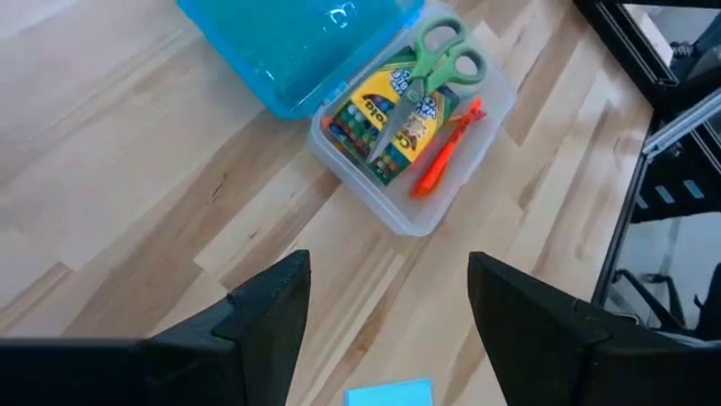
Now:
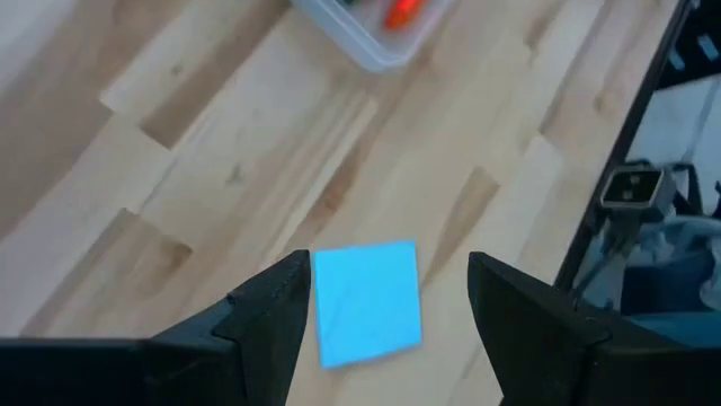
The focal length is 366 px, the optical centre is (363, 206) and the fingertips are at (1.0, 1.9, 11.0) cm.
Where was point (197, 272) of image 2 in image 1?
out of view
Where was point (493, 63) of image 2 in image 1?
[493, 223]
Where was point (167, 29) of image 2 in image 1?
[250, 204]
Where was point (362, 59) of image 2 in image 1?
[391, 224]
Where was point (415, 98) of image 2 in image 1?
[431, 254]
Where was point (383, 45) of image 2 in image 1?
[406, 215]
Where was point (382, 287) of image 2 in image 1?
out of view
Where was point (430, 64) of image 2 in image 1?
[444, 227]
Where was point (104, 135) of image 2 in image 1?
[193, 288]
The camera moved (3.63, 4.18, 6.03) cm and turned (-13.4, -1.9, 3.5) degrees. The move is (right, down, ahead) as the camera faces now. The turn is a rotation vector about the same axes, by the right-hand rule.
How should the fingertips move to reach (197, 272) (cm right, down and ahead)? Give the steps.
In image 1: out of view, so can't triangulate
Depth ≈ 21.4 cm
Right of the camera = (x - centre x) * depth / focal length = (197 - 363) * 21.4 / 366 = -9.7 cm
Down from the camera = (y - centre y) * depth / focal length = (272 - 206) * 21.4 / 366 = 3.9 cm
From the fingertips = (right, down, depth) - fingertips = (-9.7, 3.9, 21.4) - (1.0, 1.9, 11.0) = (-10.7, 2.0, 10.4) cm
If I closed now, would that point be between the fingertips? no
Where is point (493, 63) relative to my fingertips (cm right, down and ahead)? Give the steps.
In image 1: (493, 223)
Lens distortion: small
Without the rotation = (493, 223) rotated by (13.4, 1.9, -3.5) degrees = (508, 128)
Disparity in y = 128 - 63 = 65 px
Pixels from centre = 128 - 206 = -78 px
Depth = (focal length * move down - pixels from centre * move ahead) / disparity = (366 * 4.18 - (-78) * 6.03) / 65 = (1529.88 - (-470.34)) / 65 = 2000.22 / 65 = 30.8 cm
Right of the camera ≈ 11.1 cm
Down from the camera ≈ -12.1 cm
From the fingertips = (right, down, depth) - fingertips = (11.1, -12.1, 30.8) - (1.0, 1.9, 11.0) = (10.1, -14.0, 19.8) cm
If I closed now, would that point be between the fingertips? no
